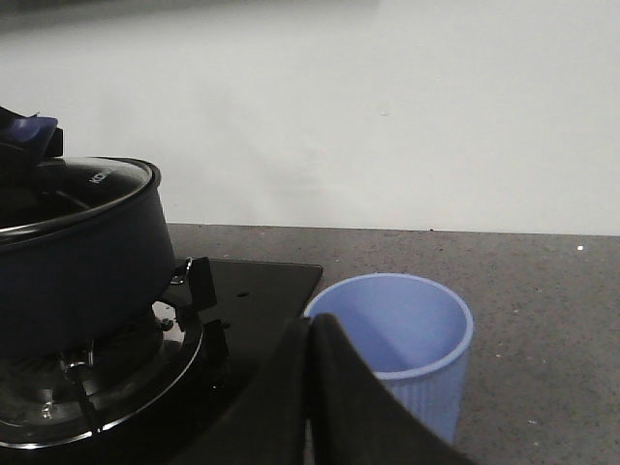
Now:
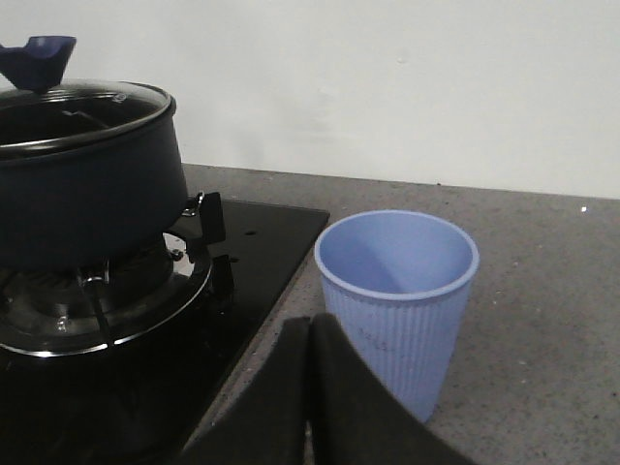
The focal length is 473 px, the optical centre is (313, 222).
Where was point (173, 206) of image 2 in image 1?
[160, 277]
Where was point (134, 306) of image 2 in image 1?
[122, 386]
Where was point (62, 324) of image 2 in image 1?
[47, 410]
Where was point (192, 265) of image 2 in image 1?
[182, 335]
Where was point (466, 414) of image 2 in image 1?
out of view
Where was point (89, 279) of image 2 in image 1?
[72, 364]
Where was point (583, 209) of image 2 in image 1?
[580, 248]
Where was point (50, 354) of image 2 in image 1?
[35, 445]
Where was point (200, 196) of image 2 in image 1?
[188, 262]
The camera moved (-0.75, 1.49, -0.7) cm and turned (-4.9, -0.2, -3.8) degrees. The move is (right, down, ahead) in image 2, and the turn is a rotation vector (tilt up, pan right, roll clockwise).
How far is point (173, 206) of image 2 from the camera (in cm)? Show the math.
Match in image 1: (160, 277)
Lens distortion: small
Without the rotation = (160, 277) rotated by (4.9, 0.2, 3.8) degrees = (161, 226)
Disparity in y = 226 − 206 = 20 px
Pixels from centre = 226 − 222 = 4 px
Depth = (focal length × move down − pixels from centre × move ahead) ÷ disparity = (473 × 1.49 − 4 × (-0.7)) ÷ 20 = (704.77 − (-2.8)) ÷ 20 = 707.57 ÷ 20 = 35.4 cm
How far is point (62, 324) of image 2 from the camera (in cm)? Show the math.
Match in image 1: (47, 410)
Lens distortion: small
Without the rotation = (47, 410) rotated by (4.9, 0.2, 3.8) degrees = (46, 347)
Disparity in y = 347 − 324 = 23 px
Pixels from centre = 347 − 222 = 125 px
Depth = (focal length × move down − pixels from centre × move ahead) ÷ disparity = (473 × 1.49 − 125 × (-0.7)) ÷ 23 = (704.77 − (-87.5)) ÷ 23 = 792.27 ÷ 23 = 34.4 cm
